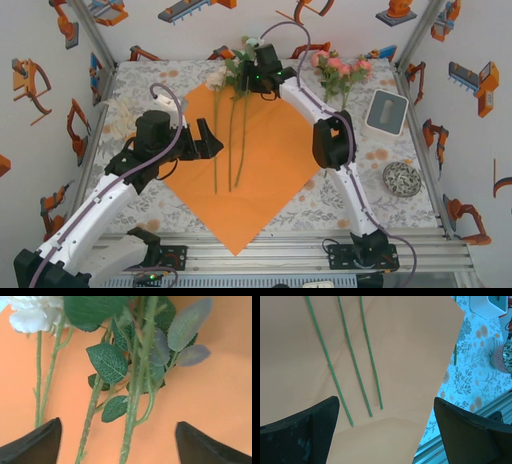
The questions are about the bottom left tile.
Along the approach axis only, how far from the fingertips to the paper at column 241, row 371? Estimated 0.054 m.
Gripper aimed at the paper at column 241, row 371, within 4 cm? No.
